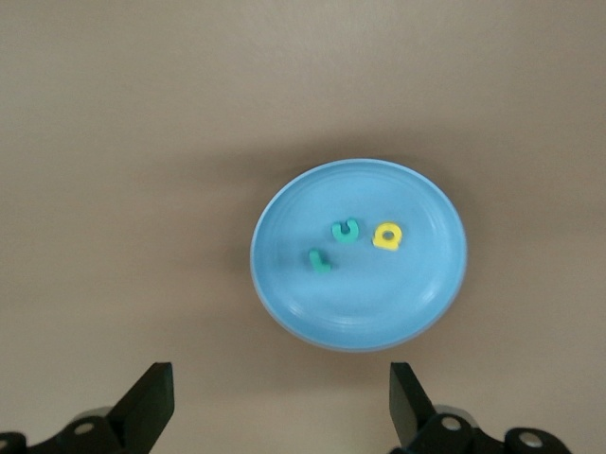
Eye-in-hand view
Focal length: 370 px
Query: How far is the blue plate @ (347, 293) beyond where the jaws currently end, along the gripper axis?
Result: Close to 8.0 inches.
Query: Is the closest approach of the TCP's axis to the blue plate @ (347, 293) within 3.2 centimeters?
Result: No
